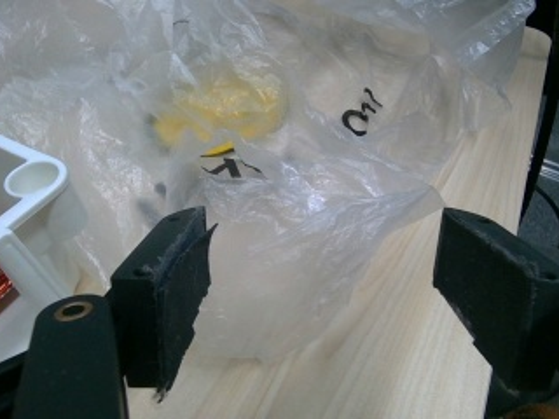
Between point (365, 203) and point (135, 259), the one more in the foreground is point (135, 259).
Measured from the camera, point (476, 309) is 8.2 centimetres away.
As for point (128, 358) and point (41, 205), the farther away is point (41, 205).
